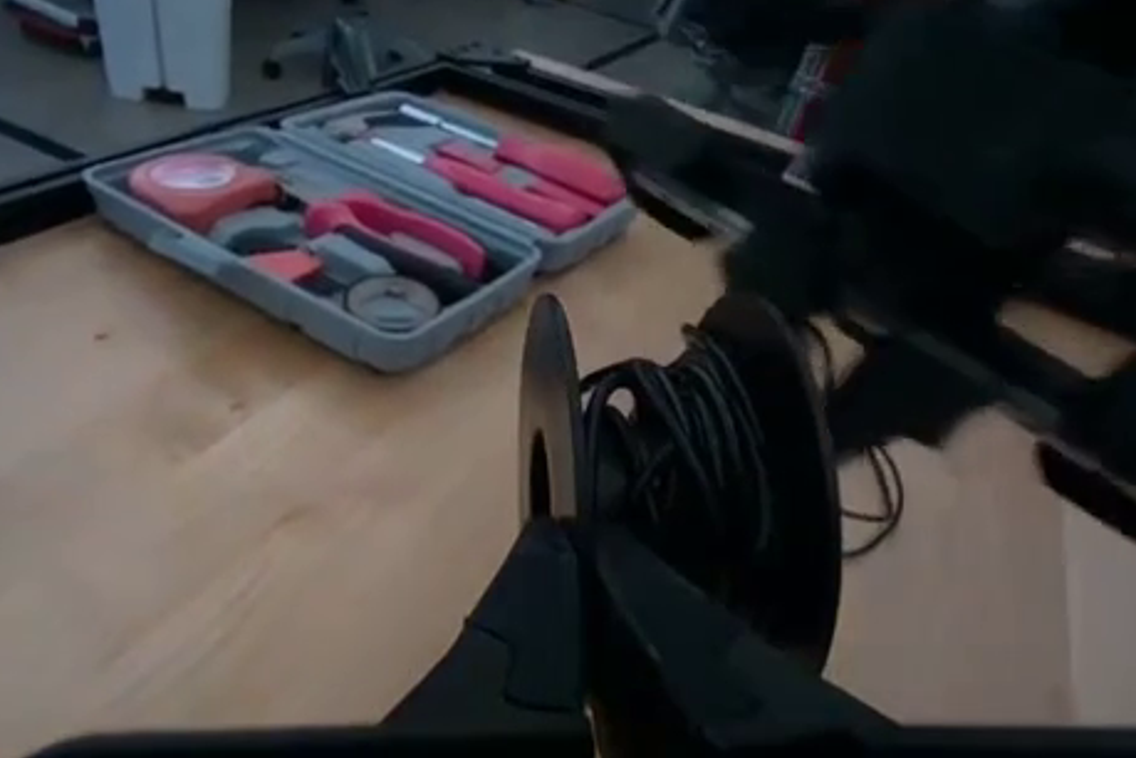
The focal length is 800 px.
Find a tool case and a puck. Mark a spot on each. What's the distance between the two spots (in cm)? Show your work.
Tool case: at (322, 172), depth ≈ 44.3 cm
Puck: at (394, 303), depth ≈ 35.5 cm
Offset across the image ≈ 10.1 cm
Depth offset = 44.3 - 35.5 = 8.8 cm
Distance = √(offset across the image² + depth offset²) = √(10.1² + 8.8²) = 13.4 cm
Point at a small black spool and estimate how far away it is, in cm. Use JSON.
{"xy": [780, 590], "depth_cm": 13.0}
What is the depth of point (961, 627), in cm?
28.7
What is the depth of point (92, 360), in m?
0.314
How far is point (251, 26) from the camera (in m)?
3.082
